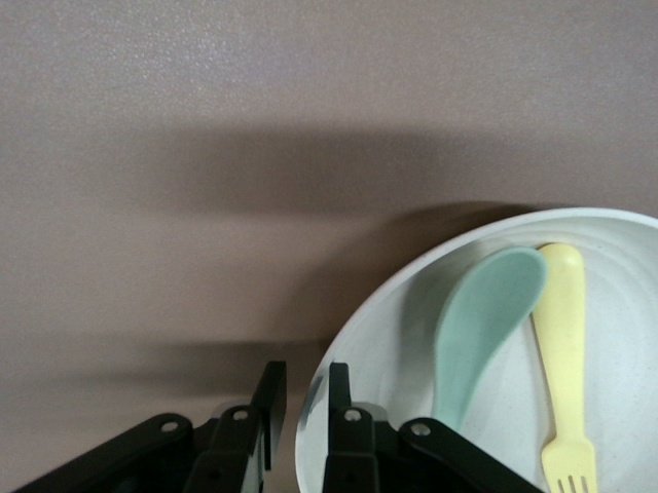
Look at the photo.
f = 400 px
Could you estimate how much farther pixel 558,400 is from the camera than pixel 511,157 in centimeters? 3 cm.
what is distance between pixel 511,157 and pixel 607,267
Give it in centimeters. 7 cm.
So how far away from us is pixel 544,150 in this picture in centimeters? 15 cm.
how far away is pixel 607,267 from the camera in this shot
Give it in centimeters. 17 cm.
